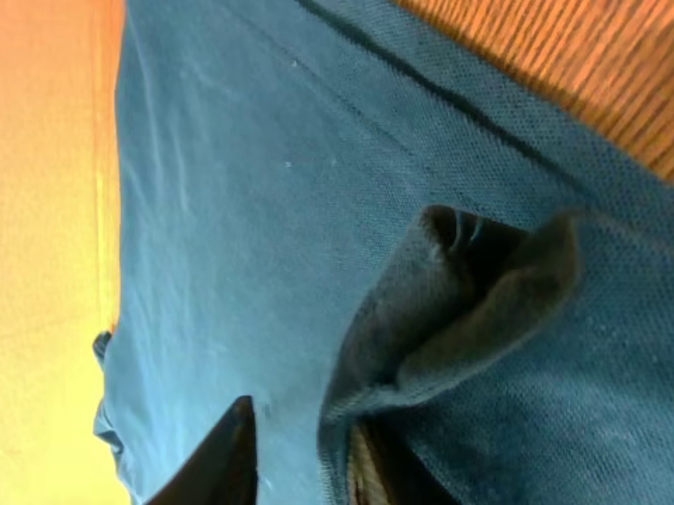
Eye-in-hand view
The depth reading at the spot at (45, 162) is thirty-seven centimetres.
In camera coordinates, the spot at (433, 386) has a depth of ten centimetres.
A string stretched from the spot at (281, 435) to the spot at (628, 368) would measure eighteen centimetres.
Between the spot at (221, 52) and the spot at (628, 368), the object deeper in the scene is the spot at (221, 52).
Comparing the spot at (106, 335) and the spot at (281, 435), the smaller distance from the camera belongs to the spot at (281, 435).
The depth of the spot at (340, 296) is seventeen centimetres.
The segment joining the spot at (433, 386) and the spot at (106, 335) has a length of forty-six centimetres.
